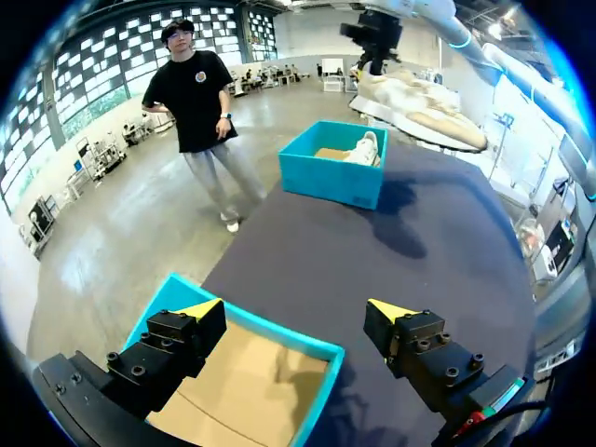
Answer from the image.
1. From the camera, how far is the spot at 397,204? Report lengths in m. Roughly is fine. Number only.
0.56
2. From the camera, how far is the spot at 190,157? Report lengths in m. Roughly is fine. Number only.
1.08
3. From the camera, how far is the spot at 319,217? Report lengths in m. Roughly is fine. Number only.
0.54
